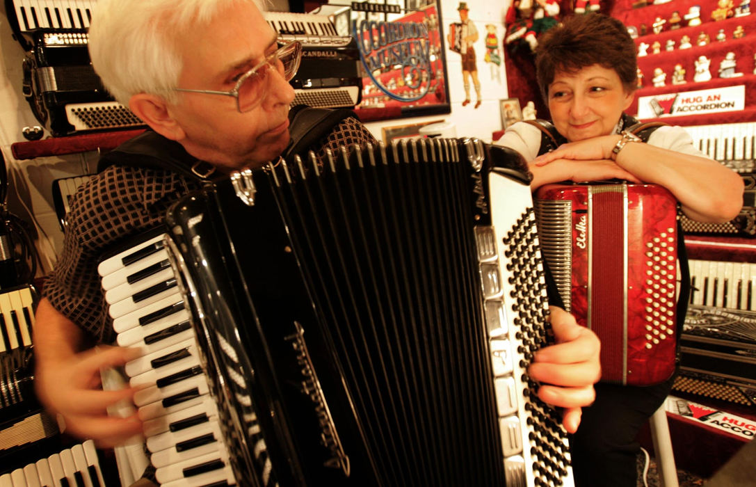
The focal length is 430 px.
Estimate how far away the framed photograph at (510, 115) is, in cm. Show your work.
Endpoints: (505, 99), (505, 129)
Real size ~ 24.4 cm
Size in the image = 129 - 99 = 30 px
Distance from the camera = focal length * real size / size in the image = 430 * 24.4 / 30 = 349.7 cm
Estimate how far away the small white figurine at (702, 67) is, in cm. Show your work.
Endpoints: (702, 55), (702, 82)
Real size ~ 15.3 cm
Size in the image = 82 - 55 = 27 px
Distance from the camera = focal length * real size / size in the image = 430 * 15.3 / 27 = 243.7 cm
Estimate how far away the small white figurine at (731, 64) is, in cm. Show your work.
Endpoints: (730, 51), (730, 78)
Real size ~ 14.6 cm
Size in the image = 78 - 51 = 27 px
Distance from the camera = focal length * real size / size in the image = 430 * 14.6 / 27 = 232.5 cm
